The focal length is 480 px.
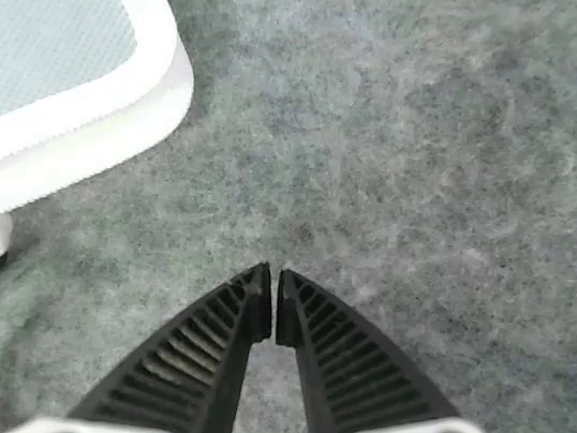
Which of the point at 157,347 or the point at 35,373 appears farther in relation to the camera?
the point at 35,373

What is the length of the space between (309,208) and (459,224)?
44 mm

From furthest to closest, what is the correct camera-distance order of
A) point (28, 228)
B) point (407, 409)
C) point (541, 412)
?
1. point (28, 228)
2. point (541, 412)
3. point (407, 409)

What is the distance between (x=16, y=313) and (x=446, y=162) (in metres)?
0.14

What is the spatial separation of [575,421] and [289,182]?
102 millimetres

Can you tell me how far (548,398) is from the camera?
12.8 cm

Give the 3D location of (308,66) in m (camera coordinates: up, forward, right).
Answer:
(0.047, 0.151, 0.006)

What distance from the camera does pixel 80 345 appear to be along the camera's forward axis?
15.2cm

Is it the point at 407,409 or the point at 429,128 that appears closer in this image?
the point at 407,409

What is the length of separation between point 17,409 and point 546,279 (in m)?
0.16

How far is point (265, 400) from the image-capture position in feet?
0.46

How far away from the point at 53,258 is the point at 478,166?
0.13 metres

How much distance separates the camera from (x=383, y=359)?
9.6cm

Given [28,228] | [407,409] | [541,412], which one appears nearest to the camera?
[407,409]

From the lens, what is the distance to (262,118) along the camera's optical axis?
0.15 meters

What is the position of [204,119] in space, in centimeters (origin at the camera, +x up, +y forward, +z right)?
(3.1, 15.5, -2.7)

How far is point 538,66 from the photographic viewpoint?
0.457ft

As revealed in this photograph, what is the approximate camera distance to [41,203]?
0.16m

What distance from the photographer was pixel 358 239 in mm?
142

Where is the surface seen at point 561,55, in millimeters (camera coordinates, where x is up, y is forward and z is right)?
(48, 139, 81)

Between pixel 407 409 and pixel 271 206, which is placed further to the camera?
pixel 271 206

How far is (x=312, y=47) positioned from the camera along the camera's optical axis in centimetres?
15.1
